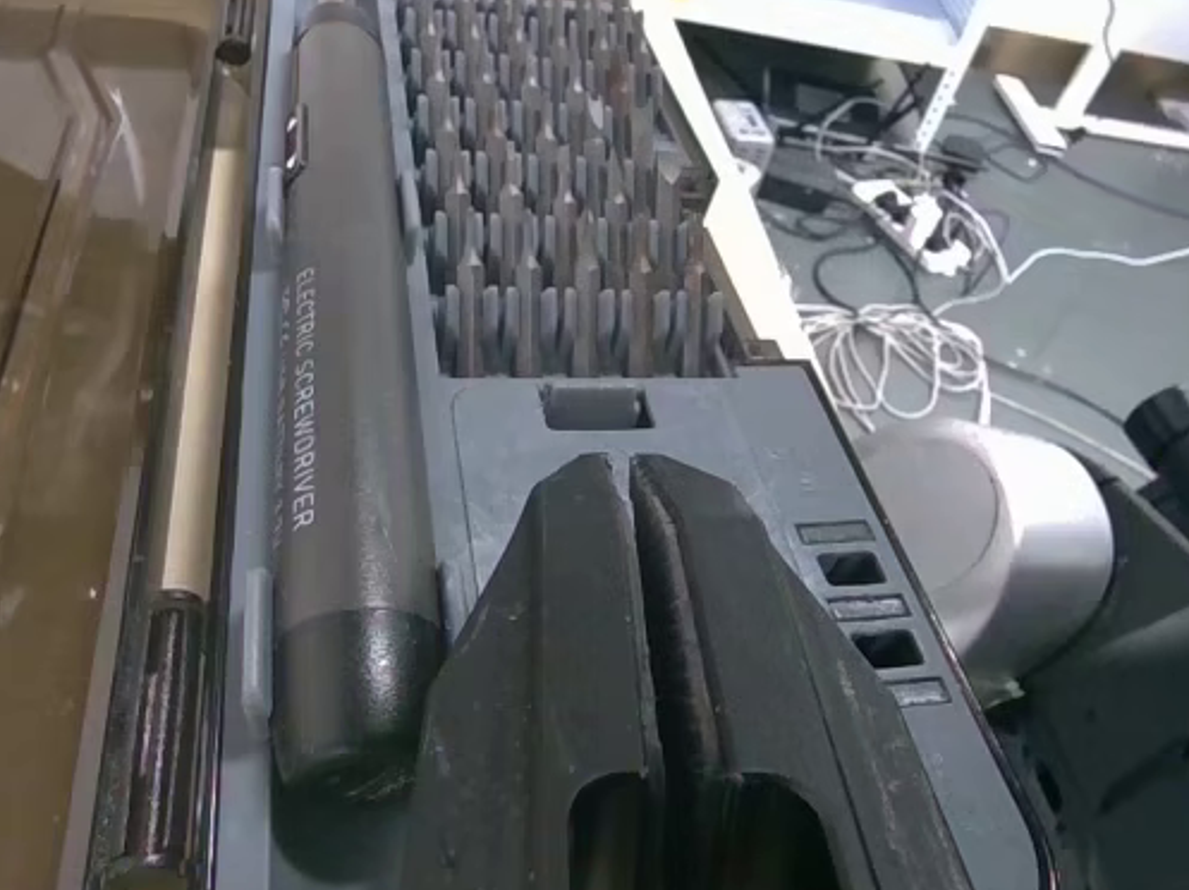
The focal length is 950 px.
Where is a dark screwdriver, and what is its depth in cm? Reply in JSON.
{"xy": [357, 606], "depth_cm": 8.9}
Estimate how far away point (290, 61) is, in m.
0.165
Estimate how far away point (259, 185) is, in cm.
14.0
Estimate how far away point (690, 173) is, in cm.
17.2
